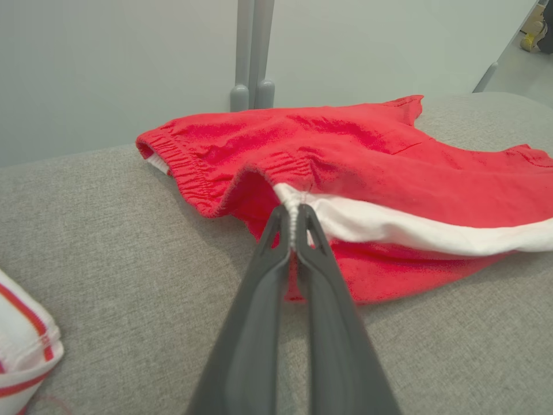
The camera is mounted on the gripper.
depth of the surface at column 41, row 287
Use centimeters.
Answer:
The camera sees the surface at column 41, row 287 at a depth of 13.3 centimeters.
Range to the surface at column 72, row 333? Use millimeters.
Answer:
Looking through the camera, the surface at column 72, row 333 is about 123 millimeters away.
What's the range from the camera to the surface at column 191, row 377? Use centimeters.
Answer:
The camera is separated from the surface at column 191, row 377 by 12.2 centimeters.
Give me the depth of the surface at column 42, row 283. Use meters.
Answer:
From the lens, the surface at column 42, row 283 is about 0.134 meters away.
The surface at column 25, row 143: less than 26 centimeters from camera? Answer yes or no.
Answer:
No.
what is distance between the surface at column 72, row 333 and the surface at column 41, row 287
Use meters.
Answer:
A straight line from the surface at column 72, row 333 to the surface at column 41, row 287 would be 0.029 meters long.
